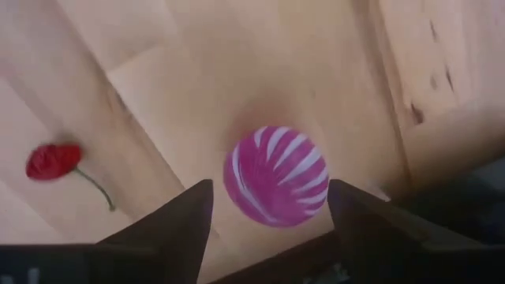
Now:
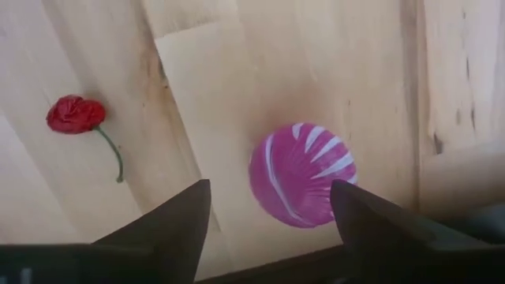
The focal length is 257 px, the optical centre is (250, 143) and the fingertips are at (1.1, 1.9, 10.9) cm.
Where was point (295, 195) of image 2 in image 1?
[267, 201]
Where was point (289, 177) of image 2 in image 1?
[258, 186]
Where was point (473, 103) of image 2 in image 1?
[447, 65]
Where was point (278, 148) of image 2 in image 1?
[242, 160]
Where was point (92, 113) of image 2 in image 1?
[65, 157]
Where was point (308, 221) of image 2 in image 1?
[287, 222]
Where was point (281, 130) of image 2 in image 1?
[244, 141]
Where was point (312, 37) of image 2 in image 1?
[260, 37]
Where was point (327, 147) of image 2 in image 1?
[290, 149]
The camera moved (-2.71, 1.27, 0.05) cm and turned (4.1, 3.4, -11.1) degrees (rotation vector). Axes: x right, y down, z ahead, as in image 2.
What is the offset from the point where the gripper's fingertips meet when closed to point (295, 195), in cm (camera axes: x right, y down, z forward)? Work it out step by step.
In image 1: (267, 201)
Lens distortion: small
With the camera's turn undone = (267, 201) rotated by (-4.1, -3.4, 11.1) degrees = (239, 221)
Shift in x = 239 − 295 = -56 px
Pixels from centre = 239 − 250 = -11 px
Depth = (focal length × move right − pixels from centre × move ahead) / shift = (257 × (-2.71) − (-11) × 0.05) / (-56) = (-696.47 − (-0.55)) / (-56) = -695.92 / (-56) = 12.4 cm
Right of the camera = (x − centre x) × depth / focal length = (295 − 250) × 12.4 / 257 = 2.2 cm
Down from the camera = (y − centre y) × depth / focal length = (195 − 143) × 12.4 / 257 = 2.5 cm
Offset = (right, down, depth) − fingertips = (2.2, 2.5, 12.4) − (1.1, 1.9, 10.9) = (1.1, 0.6, 1.5) cm
Between the fingers? maybe
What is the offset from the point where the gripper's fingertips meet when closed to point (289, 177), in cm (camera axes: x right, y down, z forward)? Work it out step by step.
In image 1: (258, 186)
Lens distortion: small
With the camera's turn undone = (258, 186) rotated by (-4.1, -3.4, 11.1) degrees = (232, 204)
Shift in x = 232 − 289 = -57 px
Pixels from centre = 232 − 250 = -18 px
Depth = (focal length × move right − pixels from centre × move ahead) / shift = (257 × (-2.71) − (-18) × 0.05) / (-57) = (-696.47 − (-0.9)) / (-57) = -695.57 / (-57) = 12.2 cm
Right of the camera = (x − centre x) × depth / focal length = (289 − 250) × 12.2 / 257 = 1.9 cm
Down from the camera = (y − centre y) × depth / focal length = (177 − 143) × 12.2 / 257 = 1.6 cm
Offset = (right, down, depth) − fingertips = (1.9, 1.6, 12.2) − (1.1, 1.9, 10.9) = (0.8, -0.3, 1.3) cm
Between the fingers? maybe
